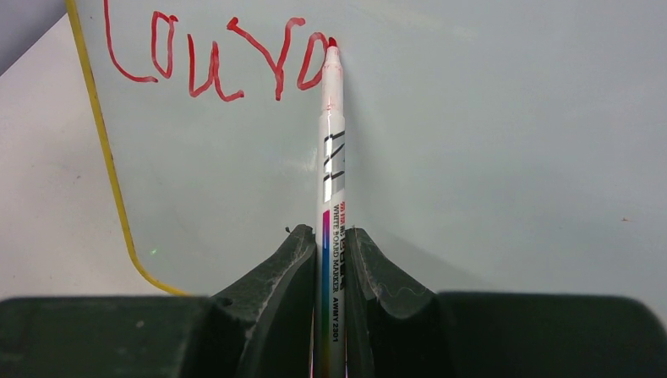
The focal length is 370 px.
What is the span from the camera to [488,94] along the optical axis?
133 mm

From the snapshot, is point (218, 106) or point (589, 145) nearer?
point (589, 145)

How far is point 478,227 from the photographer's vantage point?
0.16 meters

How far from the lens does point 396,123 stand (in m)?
0.15

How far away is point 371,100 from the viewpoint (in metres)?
0.15

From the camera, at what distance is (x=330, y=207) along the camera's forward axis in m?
0.13

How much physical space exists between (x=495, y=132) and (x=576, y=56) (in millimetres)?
35

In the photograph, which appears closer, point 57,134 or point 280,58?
point 280,58

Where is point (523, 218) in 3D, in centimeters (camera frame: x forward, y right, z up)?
(14.8, 7.8, -1.2)

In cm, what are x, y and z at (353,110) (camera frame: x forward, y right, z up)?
(15.6, 0.9, 3.3)

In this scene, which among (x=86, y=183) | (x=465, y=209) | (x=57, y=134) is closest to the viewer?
(x=465, y=209)

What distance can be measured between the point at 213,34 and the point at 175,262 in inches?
6.20

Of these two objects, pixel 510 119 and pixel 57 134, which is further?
pixel 57 134

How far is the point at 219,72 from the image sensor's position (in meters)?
0.17

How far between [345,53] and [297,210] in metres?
0.08

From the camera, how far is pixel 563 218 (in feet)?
0.47

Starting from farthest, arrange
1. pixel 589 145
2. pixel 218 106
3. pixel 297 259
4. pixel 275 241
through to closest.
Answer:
pixel 275 241, pixel 218 106, pixel 589 145, pixel 297 259

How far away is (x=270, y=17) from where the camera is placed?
15.2 centimetres

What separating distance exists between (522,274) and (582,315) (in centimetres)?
14.4

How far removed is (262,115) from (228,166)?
0.04 metres

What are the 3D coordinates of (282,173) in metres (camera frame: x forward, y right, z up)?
(0.185, -0.025, 0.008)

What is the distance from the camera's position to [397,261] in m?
0.18

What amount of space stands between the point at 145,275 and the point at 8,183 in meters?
0.22
